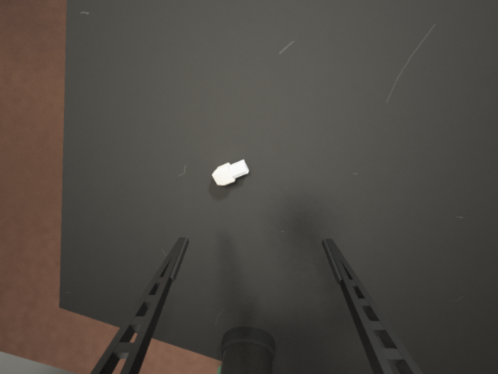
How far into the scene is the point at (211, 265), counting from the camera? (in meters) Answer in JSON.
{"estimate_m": 0.246}
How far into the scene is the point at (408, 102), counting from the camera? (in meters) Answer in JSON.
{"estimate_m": 0.148}
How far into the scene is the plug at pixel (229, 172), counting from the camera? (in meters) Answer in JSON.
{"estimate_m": 0.171}
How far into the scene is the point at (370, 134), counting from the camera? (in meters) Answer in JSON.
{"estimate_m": 0.160}
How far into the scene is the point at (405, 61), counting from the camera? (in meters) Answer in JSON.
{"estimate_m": 0.136}
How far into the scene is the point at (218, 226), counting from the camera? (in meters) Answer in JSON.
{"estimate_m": 0.216}
